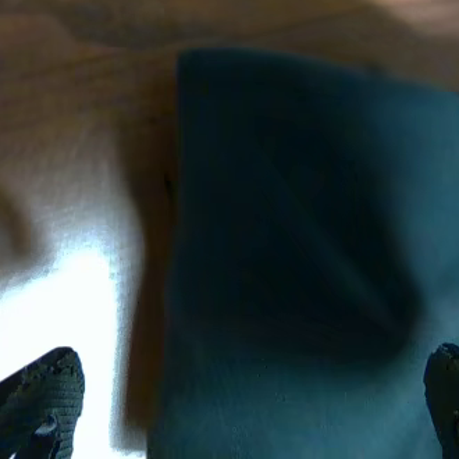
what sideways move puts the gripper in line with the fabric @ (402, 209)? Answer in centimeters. Right by 5 cm
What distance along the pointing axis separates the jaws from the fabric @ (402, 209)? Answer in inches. About 3 in
